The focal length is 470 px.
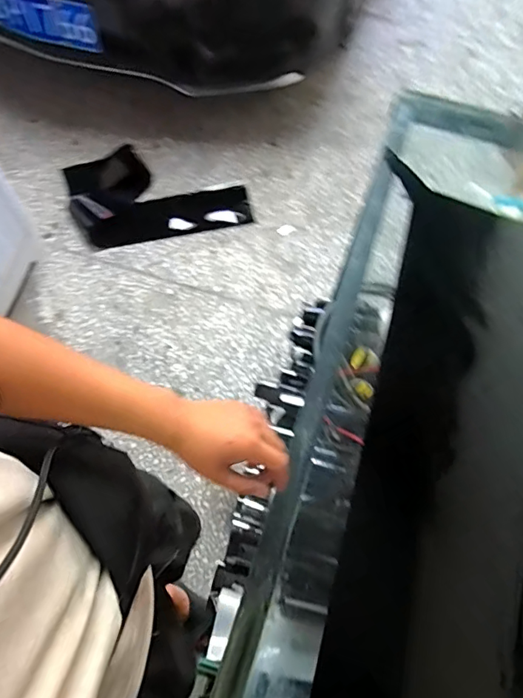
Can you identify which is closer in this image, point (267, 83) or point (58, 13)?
point (58, 13)

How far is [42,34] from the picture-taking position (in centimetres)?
156.0

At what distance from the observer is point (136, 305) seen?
1.551 m

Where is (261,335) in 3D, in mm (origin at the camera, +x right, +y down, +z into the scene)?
(-1, -44, 1527)

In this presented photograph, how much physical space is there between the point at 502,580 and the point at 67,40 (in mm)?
2163

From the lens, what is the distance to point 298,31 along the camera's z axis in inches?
59.67

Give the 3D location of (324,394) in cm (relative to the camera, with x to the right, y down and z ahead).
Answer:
(7.8, 5.7, 58.4)

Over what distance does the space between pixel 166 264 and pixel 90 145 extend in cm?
59.6

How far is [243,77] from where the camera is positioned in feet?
5.311

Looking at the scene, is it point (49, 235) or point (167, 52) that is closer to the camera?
point (167, 52)

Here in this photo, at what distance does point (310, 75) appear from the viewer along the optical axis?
1811 mm

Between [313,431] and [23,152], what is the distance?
171.5cm

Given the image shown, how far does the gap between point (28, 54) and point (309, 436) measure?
1822 mm

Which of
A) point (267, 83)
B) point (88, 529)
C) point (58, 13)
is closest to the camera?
point (88, 529)

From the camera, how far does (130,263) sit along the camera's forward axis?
160.3cm

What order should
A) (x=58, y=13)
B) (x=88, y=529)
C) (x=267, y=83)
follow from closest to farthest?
1. (x=88, y=529)
2. (x=58, y=13)
3. (x=267, y=83)

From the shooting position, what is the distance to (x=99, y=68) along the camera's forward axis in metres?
1.605

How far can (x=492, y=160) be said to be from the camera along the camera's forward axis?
1746 mm

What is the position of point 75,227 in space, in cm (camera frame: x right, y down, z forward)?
(-65.9, -42.9, 166.9)

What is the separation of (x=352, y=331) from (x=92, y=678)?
0.442 m

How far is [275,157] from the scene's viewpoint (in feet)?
5.733

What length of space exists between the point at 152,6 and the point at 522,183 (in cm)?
128.3

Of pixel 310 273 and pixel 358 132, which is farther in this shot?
pixel 358 132
